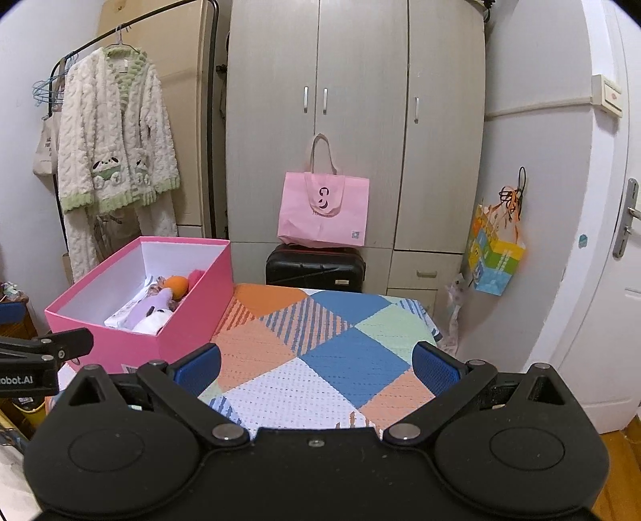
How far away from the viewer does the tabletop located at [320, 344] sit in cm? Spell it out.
Forty-four centimetres
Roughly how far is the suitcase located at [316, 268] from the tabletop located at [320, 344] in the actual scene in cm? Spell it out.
Sixty centimetres
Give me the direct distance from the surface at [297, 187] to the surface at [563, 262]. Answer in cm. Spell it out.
Ninety centimetres
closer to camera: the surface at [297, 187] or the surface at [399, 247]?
The surface at [297, 187]
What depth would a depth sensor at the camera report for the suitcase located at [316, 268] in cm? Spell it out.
One hundred three centimetres
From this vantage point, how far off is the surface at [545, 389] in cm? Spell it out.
Seven centimetres
